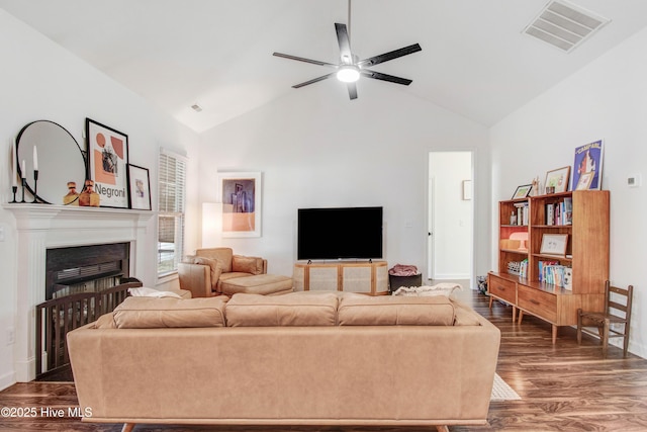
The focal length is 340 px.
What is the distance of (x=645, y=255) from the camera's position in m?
2.91

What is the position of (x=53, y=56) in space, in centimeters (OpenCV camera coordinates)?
(-232, -137, 290)

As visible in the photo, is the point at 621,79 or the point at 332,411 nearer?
the point at 332,411

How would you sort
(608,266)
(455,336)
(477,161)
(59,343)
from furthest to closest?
(477,161), (608,266), (59,343), (455,336)

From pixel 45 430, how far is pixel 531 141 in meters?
5.55

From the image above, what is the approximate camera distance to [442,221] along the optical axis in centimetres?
680

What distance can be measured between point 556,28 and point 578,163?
4.52 ft

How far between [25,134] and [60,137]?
0.33 metres

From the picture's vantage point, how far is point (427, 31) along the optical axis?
12.9 feet

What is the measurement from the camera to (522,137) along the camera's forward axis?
4746 mm

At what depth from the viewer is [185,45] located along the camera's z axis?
3641 mm

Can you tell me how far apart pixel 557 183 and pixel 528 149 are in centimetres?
89

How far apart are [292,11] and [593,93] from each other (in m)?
3.30

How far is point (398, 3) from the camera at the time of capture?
3590mm

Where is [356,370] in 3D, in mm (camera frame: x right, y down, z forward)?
(163, 766, 1679)

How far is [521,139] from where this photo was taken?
4773mm

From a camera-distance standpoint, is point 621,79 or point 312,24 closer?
point 621,79

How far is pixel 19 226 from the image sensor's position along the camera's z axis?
8.38 ft

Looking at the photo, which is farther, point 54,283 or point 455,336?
point 54,283

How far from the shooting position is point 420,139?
5797mm

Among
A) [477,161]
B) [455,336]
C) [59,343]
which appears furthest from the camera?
[477,161]

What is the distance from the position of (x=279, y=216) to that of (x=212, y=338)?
13.9ft

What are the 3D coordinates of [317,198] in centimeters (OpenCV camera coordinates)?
(-10, -30, 586)
